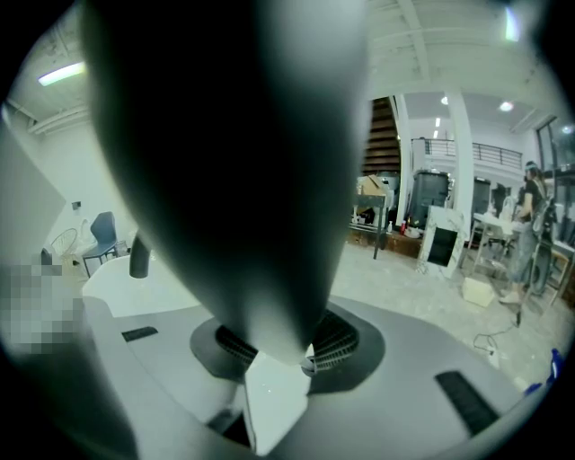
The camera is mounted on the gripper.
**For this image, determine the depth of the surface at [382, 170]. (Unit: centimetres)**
314.9 centimetres

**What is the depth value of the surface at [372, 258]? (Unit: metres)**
1.660 metres

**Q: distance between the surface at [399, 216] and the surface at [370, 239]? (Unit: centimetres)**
60.7 centimetres

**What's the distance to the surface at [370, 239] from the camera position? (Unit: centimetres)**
208.6 centimetres

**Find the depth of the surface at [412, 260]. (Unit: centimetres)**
145.6 centimetres

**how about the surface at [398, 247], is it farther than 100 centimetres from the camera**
yes

